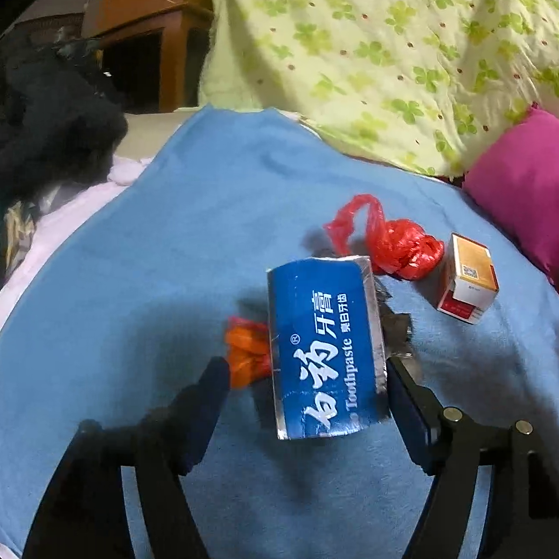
Q1. Is a small orange-and-white carton in the frame? Answer yes or no.
A1. yes

Q2. Give a pixel on a green clover quilt, and its distance along the optical axis in cm.
A2. (392, 72), 60.0 centimetres

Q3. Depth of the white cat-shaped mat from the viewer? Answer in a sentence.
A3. This image doesn't seem to have a white cat-shaped mat in it.

Q4. i wonder if the blue toothpaste box is wider than 9 centimetres
Answer yes or no.
A4. no

